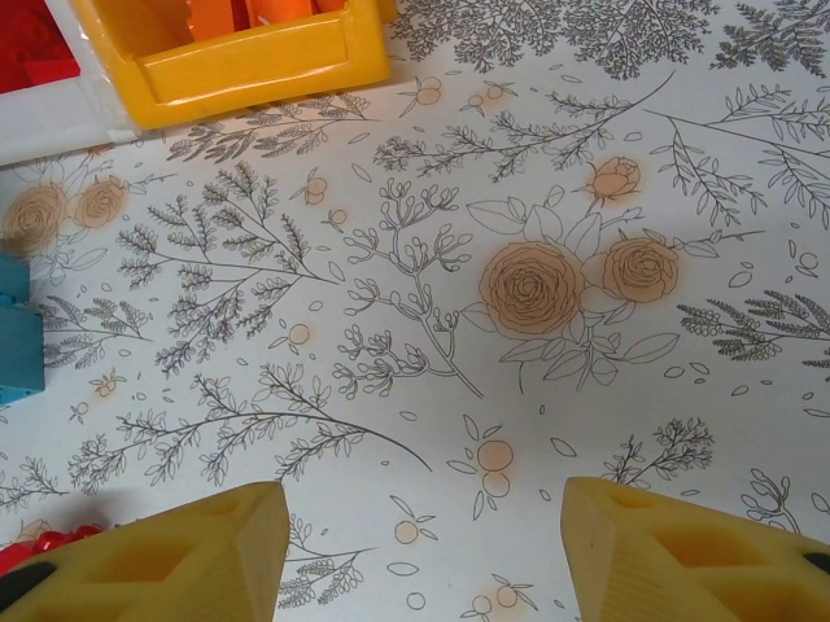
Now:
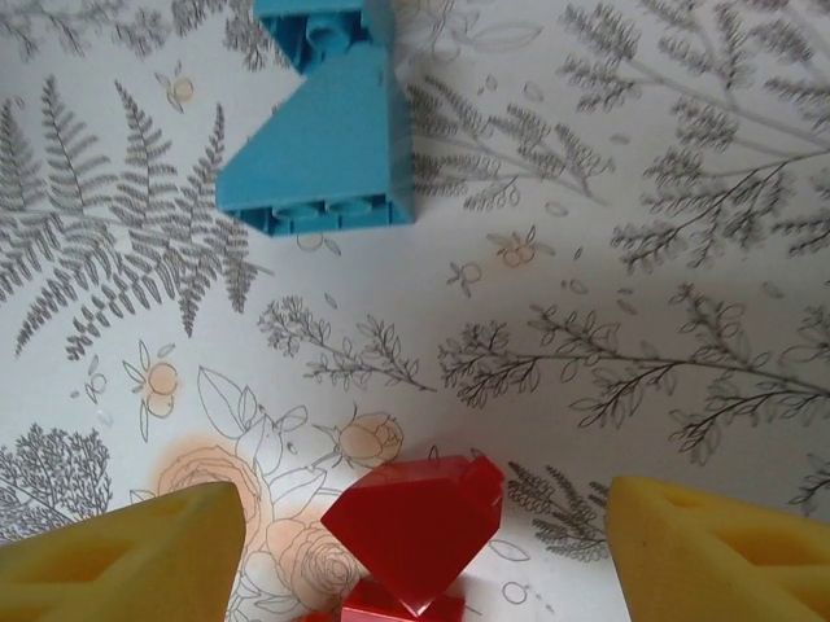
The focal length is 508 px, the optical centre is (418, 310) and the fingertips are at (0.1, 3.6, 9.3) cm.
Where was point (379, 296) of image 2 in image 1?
[30, 442]
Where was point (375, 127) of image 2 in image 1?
out of view
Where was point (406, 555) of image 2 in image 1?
out of view
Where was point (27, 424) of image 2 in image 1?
out of view
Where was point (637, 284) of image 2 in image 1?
[172, 383]
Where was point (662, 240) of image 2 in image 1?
[181, 352]
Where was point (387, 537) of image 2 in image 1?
out of view
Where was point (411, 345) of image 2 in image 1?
[53, 467]
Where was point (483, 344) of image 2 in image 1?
[93, 451]
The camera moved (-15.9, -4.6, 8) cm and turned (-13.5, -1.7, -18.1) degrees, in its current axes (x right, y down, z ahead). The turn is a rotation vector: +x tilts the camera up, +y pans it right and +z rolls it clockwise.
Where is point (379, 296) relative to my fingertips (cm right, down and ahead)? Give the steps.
Same point in image 1: (30, 442)
Lens distortion: small
Without the rotation = (30, 442) rotated by (13.5, 1.7, 18.1) degrees = (52, 200)
Parallax in x = 52 − 379 = -327 px
Pixels from centre = 52 − 418 = -366 px
Depth = (focal length × move right − pixels from centre × move ahead) / parallax = (508 × (-15.9) − (-366) × 8) / (-327) = (-8077.2 − (-2928)) / (-327) = -5149.2 / (-327) = 15.7 cm
Right of the camera = (x − centre x) × depth / focal length = (379 − 418) × 15.7 / 508 = -1.2 cm
Down from the camera = (y − centre y) × depth / focal length = (296 − 310) × 15.7 / 508 = -0.4 cm
Offset = (right, down, depth) − fingertips = (-1.2, -0.4, 15.7) − (0.1, 3.6, 9.3) = (-1.3, -4.0, 6.4) cm
Would closing now pinch that exact spot? no
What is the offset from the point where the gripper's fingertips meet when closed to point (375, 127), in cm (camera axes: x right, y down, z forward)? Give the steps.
Same point in image 1: out of view, so can't triangulate
Depth ≈ 12.6 cm
Right of the camera = (x − centre x) × depth / focal length = (375 − 418) × 12.6 / 508 = -1.1 cm
Down from the camera = (y − centre y) × depth / focal length = (127 − 310) × 12.6 / 508 = -4.5 cm
Offset = (right, down, depth) − fingertips = (-1.1, -4.5, 12.6) − (0.1, 3.6, 9.3) = (-1.2, -8.1, 3.3) cm
Would closing now pinch that exact spot? no
